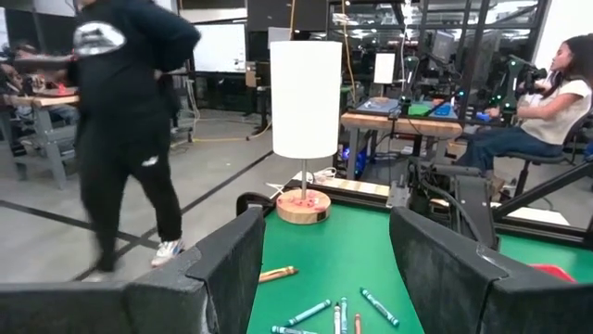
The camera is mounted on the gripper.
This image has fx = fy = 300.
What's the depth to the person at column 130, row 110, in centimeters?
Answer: 114.7cm
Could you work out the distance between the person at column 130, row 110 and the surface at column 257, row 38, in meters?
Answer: 2.775m
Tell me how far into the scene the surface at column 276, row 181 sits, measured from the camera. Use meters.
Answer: 2.598m
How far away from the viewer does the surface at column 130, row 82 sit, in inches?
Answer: 44.4in
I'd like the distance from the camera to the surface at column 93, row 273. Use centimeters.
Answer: 146.3cm
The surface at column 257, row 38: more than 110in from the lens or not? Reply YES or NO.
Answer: YES
